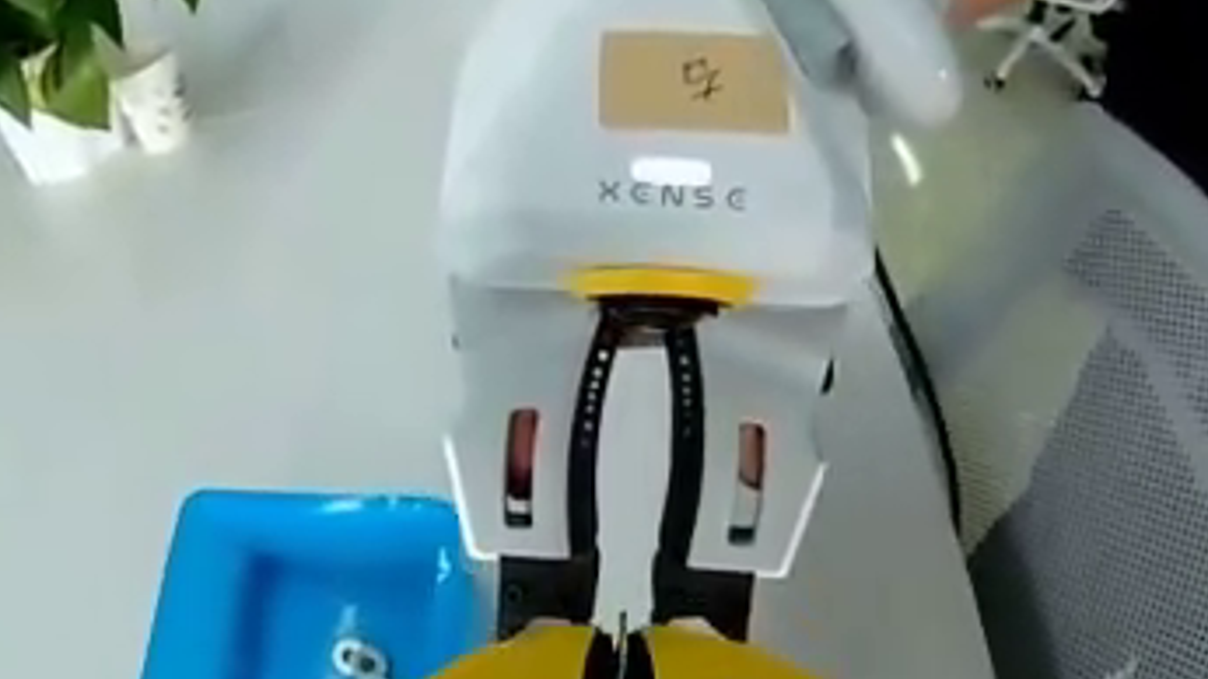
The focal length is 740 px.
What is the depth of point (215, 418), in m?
0.35
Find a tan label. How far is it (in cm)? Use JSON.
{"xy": [688, 82], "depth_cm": 9.7}
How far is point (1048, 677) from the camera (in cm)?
25.4
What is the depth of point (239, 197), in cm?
47.9
